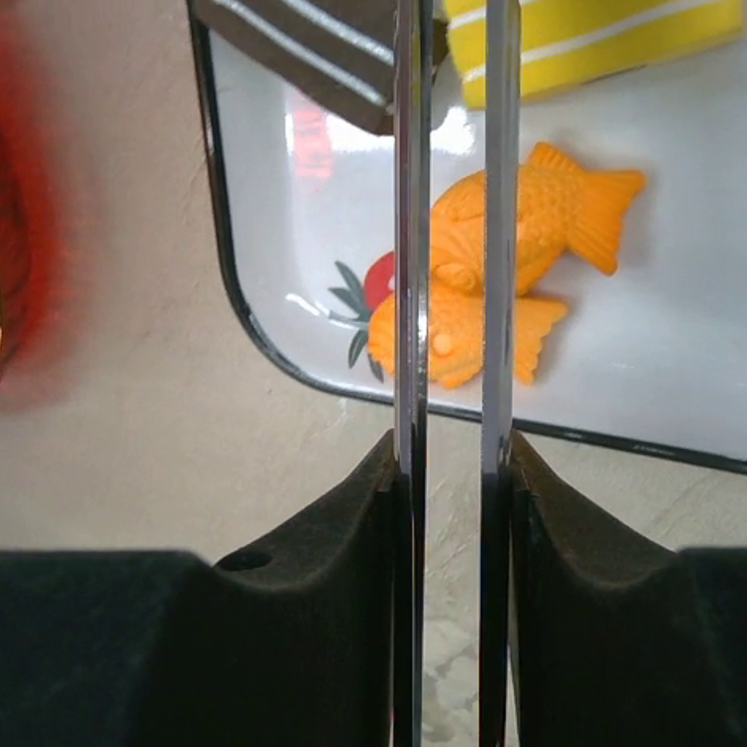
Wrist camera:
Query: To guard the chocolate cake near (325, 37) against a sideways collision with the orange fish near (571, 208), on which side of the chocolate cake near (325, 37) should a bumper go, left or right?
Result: right
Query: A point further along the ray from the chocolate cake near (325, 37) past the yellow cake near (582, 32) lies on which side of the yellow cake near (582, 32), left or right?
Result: right
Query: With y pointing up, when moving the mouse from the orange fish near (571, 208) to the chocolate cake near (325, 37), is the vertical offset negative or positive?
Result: positive
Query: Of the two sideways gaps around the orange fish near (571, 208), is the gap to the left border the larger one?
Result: yes
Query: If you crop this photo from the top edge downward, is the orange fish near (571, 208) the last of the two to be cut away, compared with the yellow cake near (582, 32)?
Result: yes
